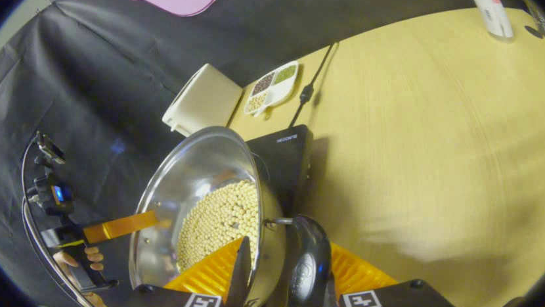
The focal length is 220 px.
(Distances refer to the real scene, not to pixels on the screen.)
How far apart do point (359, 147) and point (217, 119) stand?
1.363 feet

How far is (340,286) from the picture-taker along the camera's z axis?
7.8 centimetres

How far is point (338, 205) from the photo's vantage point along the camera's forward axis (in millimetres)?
239

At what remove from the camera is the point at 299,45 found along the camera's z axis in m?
0.480

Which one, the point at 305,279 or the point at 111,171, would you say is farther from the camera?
the point at 111,171

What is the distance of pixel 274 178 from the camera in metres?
0.262

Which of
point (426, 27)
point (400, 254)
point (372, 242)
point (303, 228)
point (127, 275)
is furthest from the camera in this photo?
point (127, 275)

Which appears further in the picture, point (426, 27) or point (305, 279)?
point (426, 27)

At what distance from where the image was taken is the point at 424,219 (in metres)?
0.155

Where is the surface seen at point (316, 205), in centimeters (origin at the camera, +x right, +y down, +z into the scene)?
(5.6, 7.6, 26.1)

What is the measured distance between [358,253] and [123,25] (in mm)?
956

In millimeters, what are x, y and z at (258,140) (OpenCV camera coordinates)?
(-22, -23, 331)

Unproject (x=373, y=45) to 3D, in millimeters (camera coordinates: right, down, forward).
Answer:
(203, -249, 344)

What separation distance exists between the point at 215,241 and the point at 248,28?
54.7 cm

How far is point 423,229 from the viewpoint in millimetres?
150

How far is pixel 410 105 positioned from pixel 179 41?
0.672 metres

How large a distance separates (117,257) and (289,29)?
0.998 m

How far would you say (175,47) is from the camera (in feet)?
1.897

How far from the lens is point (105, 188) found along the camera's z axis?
611 mm

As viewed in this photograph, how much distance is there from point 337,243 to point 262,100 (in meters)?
0.390

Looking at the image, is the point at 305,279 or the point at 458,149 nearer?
the point at 305,279

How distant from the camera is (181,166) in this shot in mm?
304

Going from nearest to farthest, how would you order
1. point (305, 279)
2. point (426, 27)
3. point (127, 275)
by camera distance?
point (305, 279)
point (426, 27)
point (127, 275)
